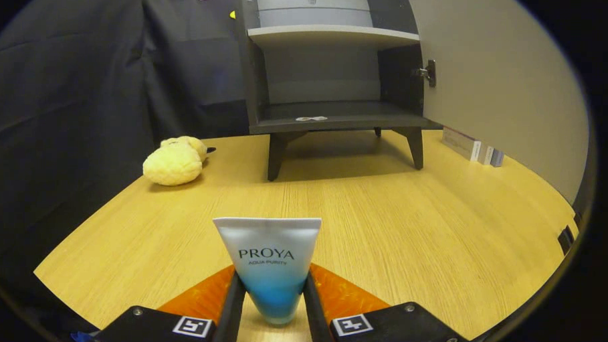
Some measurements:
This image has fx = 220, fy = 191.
spatial distance the tube @ [269, 264] to the tabletop @ [411, 224] ... 23 cm
3D dist the surface at [404, 201] to the open cabinet @ [328, 57] ... 45 cm
more remote of the open cabinet @ [328, 57] and the tabletop @ [411, 224] ... the open cabinet
the tube @ [269, 264]/the surface at [140, 214] closer to camera ... the tube @ [269, 264]
camera-to-surface at [388, 120] distance ... 35 cm
range to the surface at [404, 201] ... 31 cm
